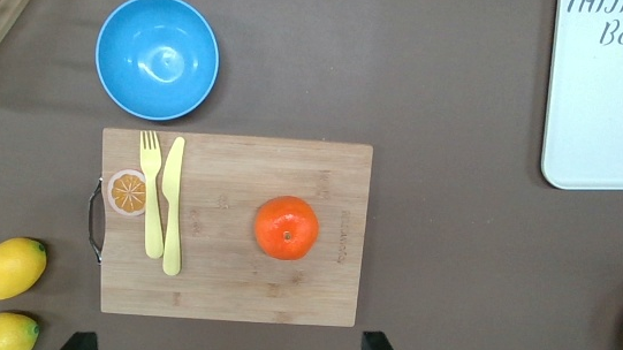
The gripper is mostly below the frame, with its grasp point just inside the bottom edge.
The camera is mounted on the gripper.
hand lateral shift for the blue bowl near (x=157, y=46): 11.0 cm left
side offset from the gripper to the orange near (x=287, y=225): 4.1 cm right
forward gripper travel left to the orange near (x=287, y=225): 33.1 cm
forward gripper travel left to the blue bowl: 37.4 cm
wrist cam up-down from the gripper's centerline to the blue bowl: 17.8 cm up
